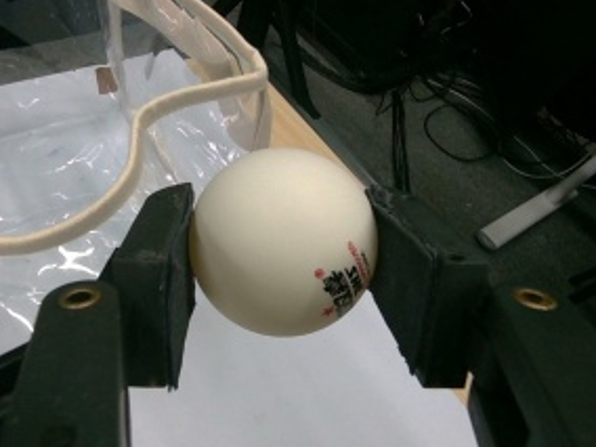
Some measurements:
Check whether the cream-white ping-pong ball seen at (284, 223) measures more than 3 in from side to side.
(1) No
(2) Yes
1
